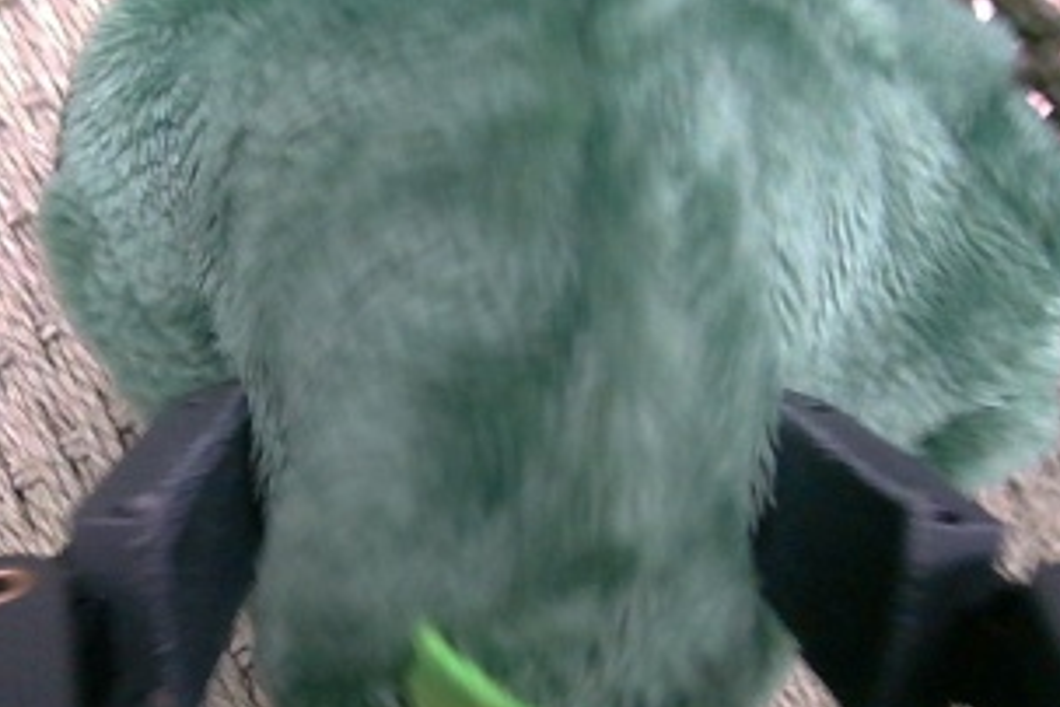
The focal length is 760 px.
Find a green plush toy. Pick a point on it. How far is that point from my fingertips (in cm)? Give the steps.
Where the fingertips would meet: at (491, 435), depth ≈ 11.4 cm
Green plush toy: at (526, 208), depth ≈ 8.4 cm
Forward = object depth - fingertip depth = 8.4 - 11.4 = -3.0 cm
Right of the fingertips ≈ 0.1 cm
Down from the fingertips ≈ -2.7 cm
Total distance = √(forward² + right² + down²) = √((-3.0)² + 0.1² + (-2.7)²) = 4.0 cm
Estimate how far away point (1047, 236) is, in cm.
9.7
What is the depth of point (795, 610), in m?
0.082
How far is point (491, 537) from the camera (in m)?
0.082
